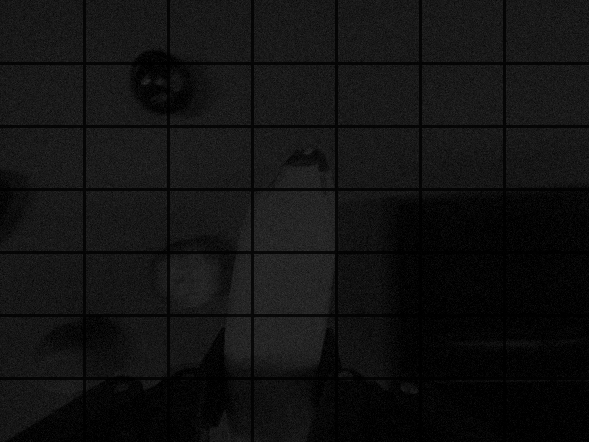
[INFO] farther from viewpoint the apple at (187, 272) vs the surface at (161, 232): The surface at (161, 232).
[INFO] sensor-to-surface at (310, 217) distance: 124 millimetres.
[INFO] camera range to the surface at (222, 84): 378 millimetres.
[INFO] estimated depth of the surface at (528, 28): 339 millimetres.
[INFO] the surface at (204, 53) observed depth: 373 millimetres.
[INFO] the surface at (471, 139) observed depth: 363 millimetres.
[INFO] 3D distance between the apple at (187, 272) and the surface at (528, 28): 408 millimetres.
